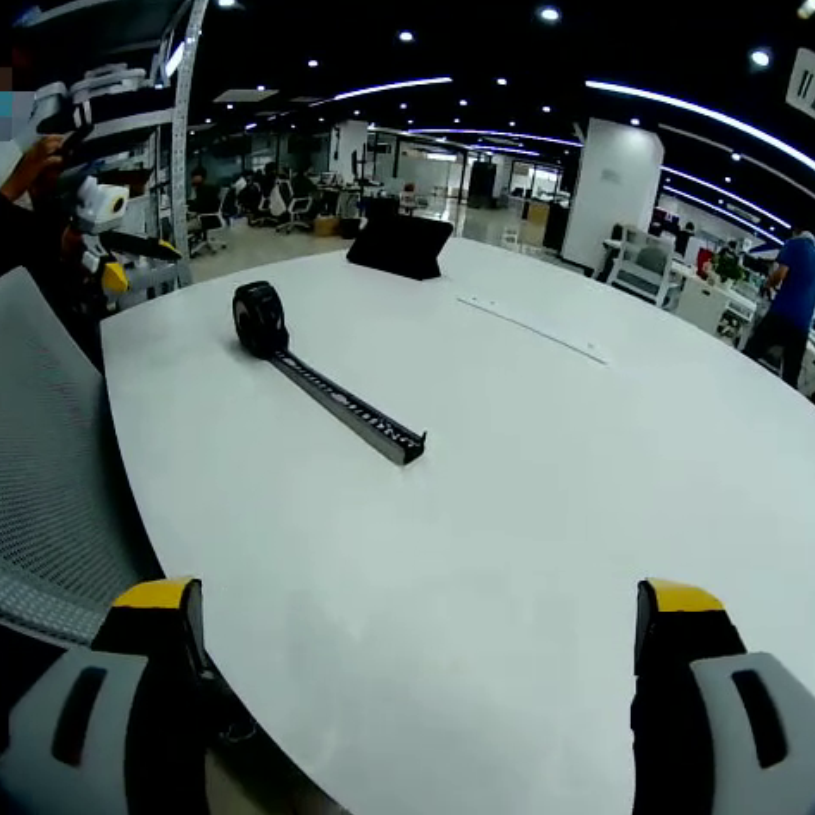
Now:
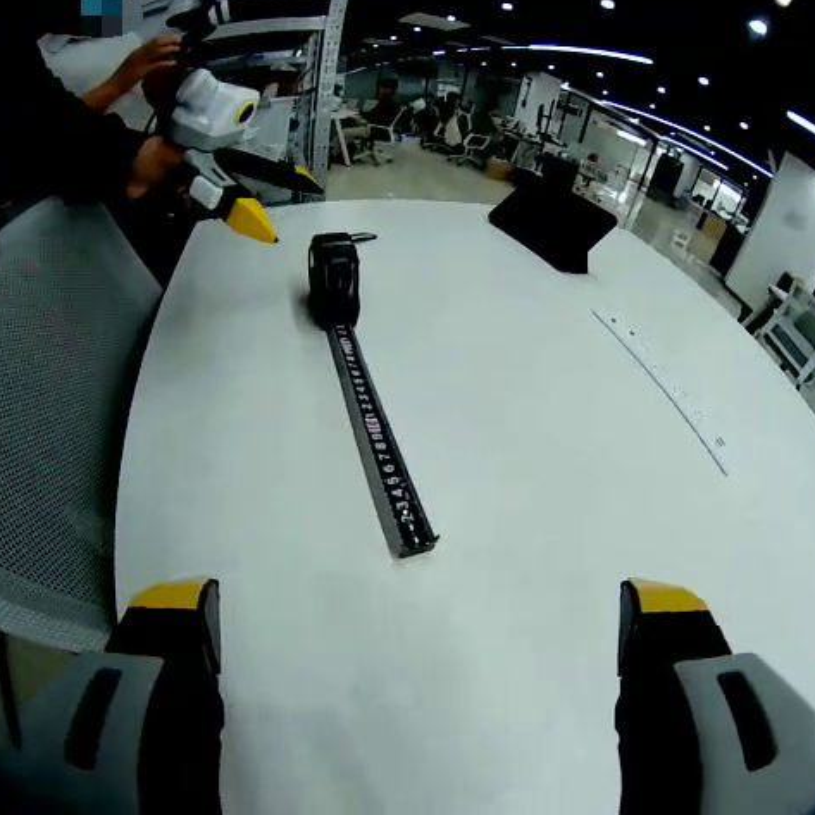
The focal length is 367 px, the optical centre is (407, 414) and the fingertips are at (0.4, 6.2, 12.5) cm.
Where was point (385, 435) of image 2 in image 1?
[351, 400]
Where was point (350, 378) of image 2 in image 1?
[304, 379]
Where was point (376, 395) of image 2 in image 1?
[330, 382]
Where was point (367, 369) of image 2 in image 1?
[315, 370]
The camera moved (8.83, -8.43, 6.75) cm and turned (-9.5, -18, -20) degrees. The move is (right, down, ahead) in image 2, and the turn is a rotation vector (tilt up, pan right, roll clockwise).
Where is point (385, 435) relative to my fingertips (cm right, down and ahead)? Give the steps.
Same point in image 1: (351, 400)
Lens distortion: small
Without the rotation = (351, 400) rotated by (9.5, 18, 20) degrees = (485, 340)
Disparity in x = 485 − 385 = 100 px
Pixels from centre = 485 − 407 = 78 px
Depth = (focal length × move right − pixels from centre × move ahead) / disparity = (367 × 8.83 − 78 × 6.75) / 100 = (3240.61 − 526.5) / 100 = 2714.11 / 100 = 27.1 cm
Right of the camera = (x − centre x) × depth / focal length = (385 − 407) × 27.1 / 367 = -1.6 cm
Down from the camera = (y − centre y) × depth / focal length = (435 − 414) × 27.1 / 367 = 1.6 cm
From the fingertips = (right, down, depth) − fingertips = (-1.6, 1.6, 27.1) − (0.4, 6.2, 12.5) = (-2.0, -4.6, 14.6) cm
Between the fingers? no
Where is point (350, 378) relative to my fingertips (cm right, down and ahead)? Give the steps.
Same point in image 1: (304, 379)
Lens distortion: small
Without the rotation = (304, 379) rotated by (9.5, 18, 20) degrees = (447, 305)
Disparity in x = 447 − 350 = 97 px
Pixels from centre = 447 − 407 = 40 px
Depth = (focal length × move right − pixels from centre × move ahead) / disparity = (367 × 8.83 − 40 × 6.75) / 97 = (3240.61 − 270) / 97 = 2970.61 / 97 = 30.6 cm
Right of the camera = (x − centre x) × depth / focal length = (350 − 407) × 30.6 / 367 = -4.8 cm
Down from the camera = (y − centre y) × depth / focal length = (378 − 414) × 30.6 / 367 = -3.0 cm
From the fingertips = (right, down, depth) − fingertips = (-4.8, -3.0, 30.6) − (0.4, 6.2, 12.5) = (-5.2, -9.2, 18.1) cm
Between the fingers? no
